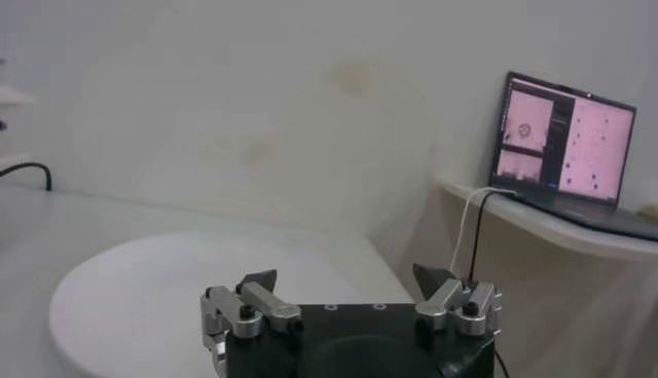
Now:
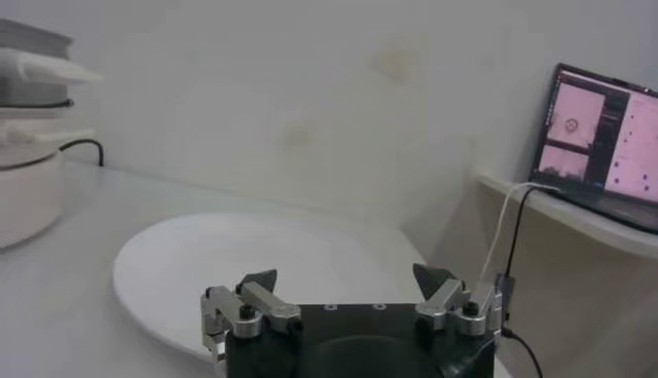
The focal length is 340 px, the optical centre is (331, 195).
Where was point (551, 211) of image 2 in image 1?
[507, 214]
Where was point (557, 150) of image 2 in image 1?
[513, 154]
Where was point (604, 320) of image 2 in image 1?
[567, 315]
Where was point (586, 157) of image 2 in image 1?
[540, 160]
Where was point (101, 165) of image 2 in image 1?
[49, 190]
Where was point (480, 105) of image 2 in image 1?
[438, 113]
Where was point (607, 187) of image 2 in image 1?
[560, 187]
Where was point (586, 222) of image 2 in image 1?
[539, 224]
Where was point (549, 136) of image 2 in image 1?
[505, 141]
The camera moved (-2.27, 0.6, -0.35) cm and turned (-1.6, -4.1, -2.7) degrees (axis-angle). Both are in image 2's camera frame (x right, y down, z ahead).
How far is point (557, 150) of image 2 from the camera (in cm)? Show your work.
Match in image 1: (513, 154)
Lens distortion: small
Without the rotation = (513, 154) rotated by (1.6, 4.1, 2.7) degrees = (548, 152)
Shift in x = 548 - 557 = -9 px, too small to triangulate
Estimated depth: about 71.6 cm
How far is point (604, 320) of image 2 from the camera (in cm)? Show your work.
Match in image 1: (567, 315)
Lens distortion: small
Without the rotation = (567, 315) rotated by (1.6, 4.1, 2.7) degrees = (596, 323)
Shift in x = 596 - 604 = -8 px, too small to triangulate
Estimated depth: about 84.9 cm
